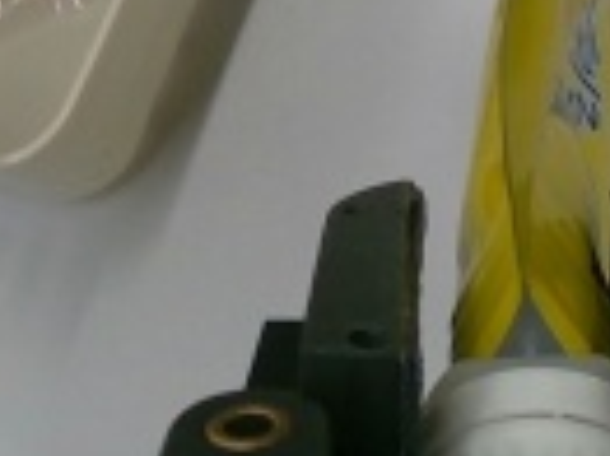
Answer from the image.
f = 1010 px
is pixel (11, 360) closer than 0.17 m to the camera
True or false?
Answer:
false
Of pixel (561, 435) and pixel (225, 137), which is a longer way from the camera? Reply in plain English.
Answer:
Pixel (225, 137) lies farther out.
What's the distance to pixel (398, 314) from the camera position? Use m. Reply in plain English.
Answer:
It's 0.083 m away.
